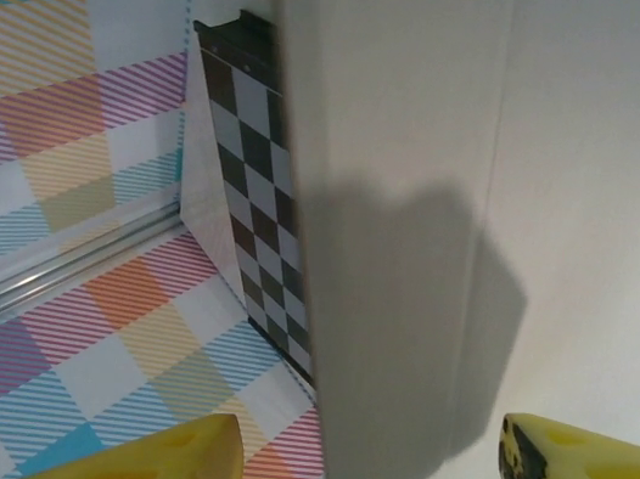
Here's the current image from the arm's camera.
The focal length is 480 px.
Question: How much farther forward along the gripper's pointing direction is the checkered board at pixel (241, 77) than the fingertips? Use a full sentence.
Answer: Projected onto the approach axis, the distance from the fingertips to the checkered board at pixel (241, 77) comes to 28.3 cm.

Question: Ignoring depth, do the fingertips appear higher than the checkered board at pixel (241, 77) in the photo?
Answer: No.

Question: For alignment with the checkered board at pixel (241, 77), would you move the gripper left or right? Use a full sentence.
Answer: In the photo, the checkered board at pixel (241, 77) is found to the left of the gripper.

